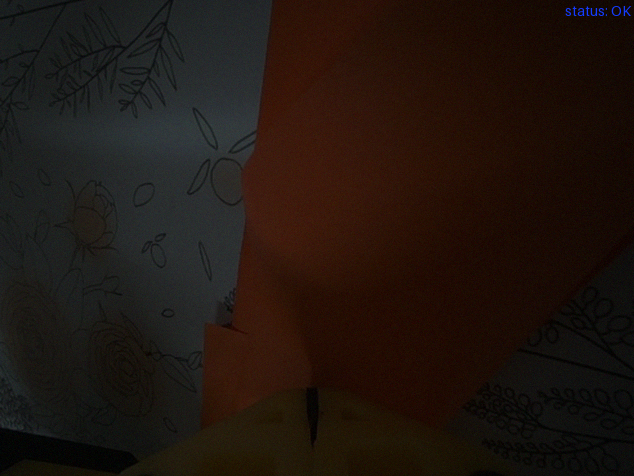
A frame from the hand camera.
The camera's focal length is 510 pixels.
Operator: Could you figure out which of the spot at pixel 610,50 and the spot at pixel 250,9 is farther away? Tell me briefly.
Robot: The spot at pixel 250,9, it's more distant.
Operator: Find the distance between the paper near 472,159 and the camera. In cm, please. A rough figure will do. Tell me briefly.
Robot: 7 cm from the camera.
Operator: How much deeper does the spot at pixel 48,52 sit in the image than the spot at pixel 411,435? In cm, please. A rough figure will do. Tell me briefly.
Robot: The spot at pixel 48,52 is farther by 5 cm.
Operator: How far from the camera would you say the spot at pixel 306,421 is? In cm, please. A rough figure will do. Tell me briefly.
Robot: Its depth is about 8 cm.
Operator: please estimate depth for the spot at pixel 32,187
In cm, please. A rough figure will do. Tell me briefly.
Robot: Its depth is about 14 cm.
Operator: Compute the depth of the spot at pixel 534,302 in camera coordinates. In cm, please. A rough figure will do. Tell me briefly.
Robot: The spot at pixel 534,302 sits about 7 cm away.
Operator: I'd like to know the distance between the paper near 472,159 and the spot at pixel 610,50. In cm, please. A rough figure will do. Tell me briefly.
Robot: About 2 cm, straight-line.
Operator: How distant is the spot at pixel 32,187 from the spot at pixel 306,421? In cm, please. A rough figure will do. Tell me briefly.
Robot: roughly 10 cm
